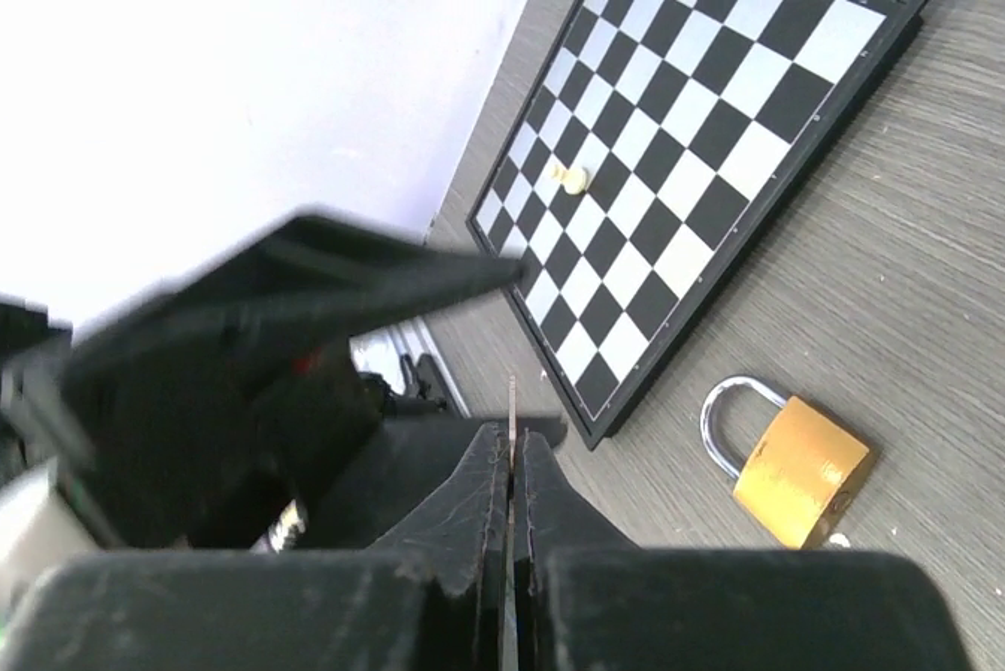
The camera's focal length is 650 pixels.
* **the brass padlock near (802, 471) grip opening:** 6cm
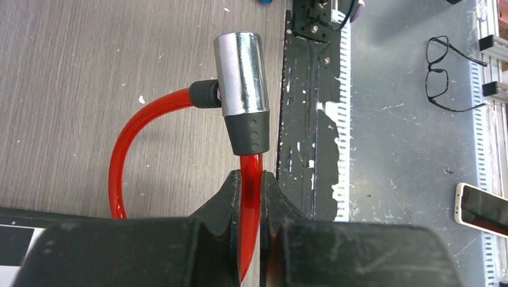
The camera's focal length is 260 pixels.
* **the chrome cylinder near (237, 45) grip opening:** 2cm
